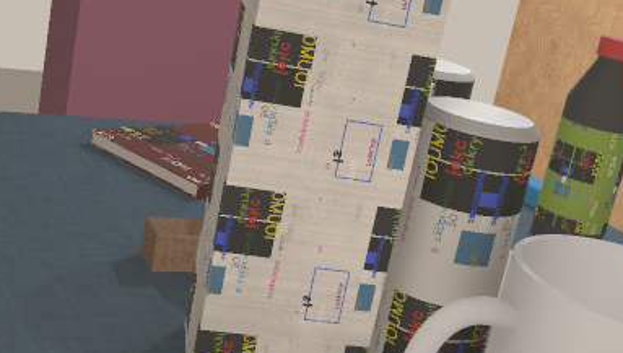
depth reading for the point at 513,269: 33.2 cm
distance between the point at 291,313 and the point at 327,34: 11.3 cm
excess range of the point at 583,28 relative to the point at 327,34: 144.6 cm
deeper object, the point at 291,313 vs the point at 100,130: the point at 100,130
depth to the point at 51,130: 70.4 cm
distance between the point at 51,130 and the point at 100,130: 4.1 cm
viewer distance to the point at 622,248: 37.2 cm
